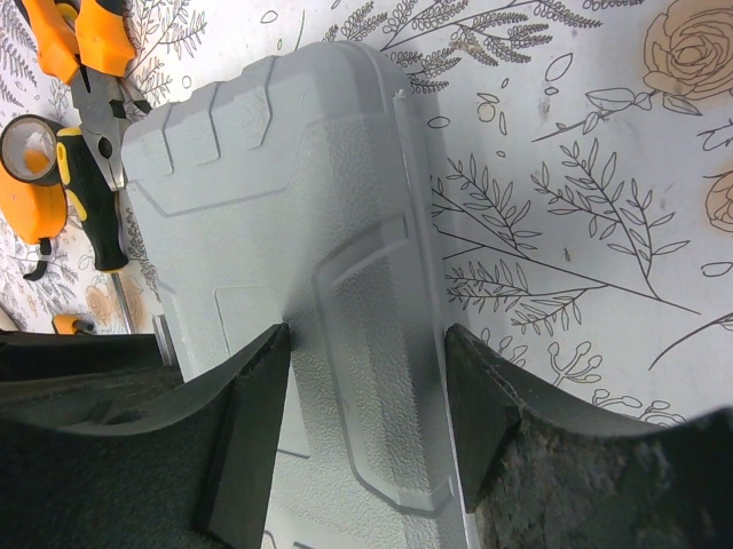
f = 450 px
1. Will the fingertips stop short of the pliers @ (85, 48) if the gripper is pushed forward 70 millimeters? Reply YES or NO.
YES.
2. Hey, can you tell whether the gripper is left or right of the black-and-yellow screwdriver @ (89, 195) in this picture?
Right.
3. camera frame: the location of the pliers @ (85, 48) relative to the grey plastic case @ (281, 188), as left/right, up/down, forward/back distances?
108 millimeters left; 82 millimeters up; 77 millimeters forward.
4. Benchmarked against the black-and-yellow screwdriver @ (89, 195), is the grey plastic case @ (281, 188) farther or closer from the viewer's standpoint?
Closer.
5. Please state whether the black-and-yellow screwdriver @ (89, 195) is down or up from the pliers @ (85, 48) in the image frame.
Down.
